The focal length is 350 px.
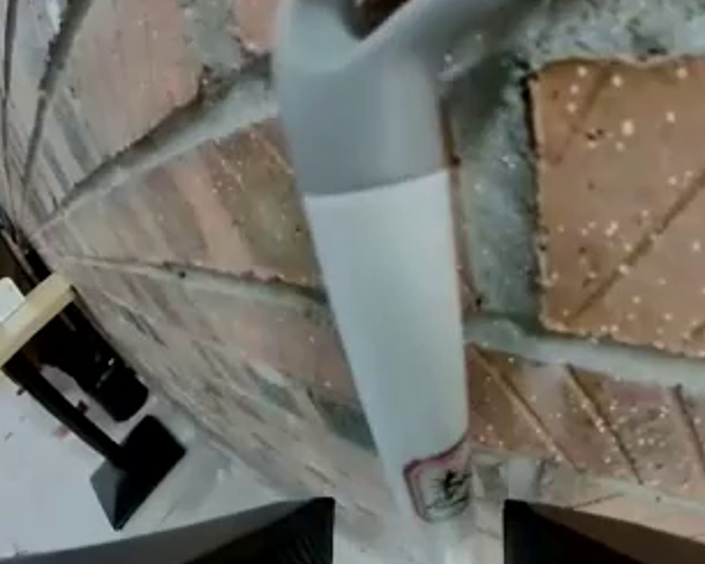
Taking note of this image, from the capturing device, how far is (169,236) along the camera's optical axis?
162mm

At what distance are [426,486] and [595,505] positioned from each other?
0.268 feet

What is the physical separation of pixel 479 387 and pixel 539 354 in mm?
26

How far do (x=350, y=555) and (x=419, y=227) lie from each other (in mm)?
969

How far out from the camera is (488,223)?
0.060m

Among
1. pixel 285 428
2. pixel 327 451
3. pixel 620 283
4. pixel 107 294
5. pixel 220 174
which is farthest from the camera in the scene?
pixel 107 294

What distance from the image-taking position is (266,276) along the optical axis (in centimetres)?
12.5

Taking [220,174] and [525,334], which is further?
[220,174]

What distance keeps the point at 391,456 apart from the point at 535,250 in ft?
0.166

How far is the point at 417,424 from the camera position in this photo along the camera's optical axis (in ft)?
0.190

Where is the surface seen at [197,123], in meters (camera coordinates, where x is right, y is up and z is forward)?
(-0.045, 0.045, 0.097)

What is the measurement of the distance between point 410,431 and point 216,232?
0.336 ft

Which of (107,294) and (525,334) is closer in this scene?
(525,334)

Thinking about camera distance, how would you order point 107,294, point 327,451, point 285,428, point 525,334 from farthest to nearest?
point 107,294 → point 285,428 → point 327,451 → point 525,334

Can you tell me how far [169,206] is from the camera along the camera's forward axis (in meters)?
0.142

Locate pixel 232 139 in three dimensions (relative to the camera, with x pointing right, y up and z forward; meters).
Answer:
(-0.032, 0.037, 0.091)

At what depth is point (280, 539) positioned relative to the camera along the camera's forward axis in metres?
0.070

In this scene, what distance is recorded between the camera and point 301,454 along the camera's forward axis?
31.4 centimetres

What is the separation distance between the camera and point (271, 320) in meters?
0.148

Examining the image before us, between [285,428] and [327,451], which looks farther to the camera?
[285,428]

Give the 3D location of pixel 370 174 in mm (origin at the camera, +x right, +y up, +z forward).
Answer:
(2, 15, 47)

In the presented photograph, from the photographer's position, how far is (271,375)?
0.660 feet

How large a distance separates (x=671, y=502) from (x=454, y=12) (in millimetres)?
134
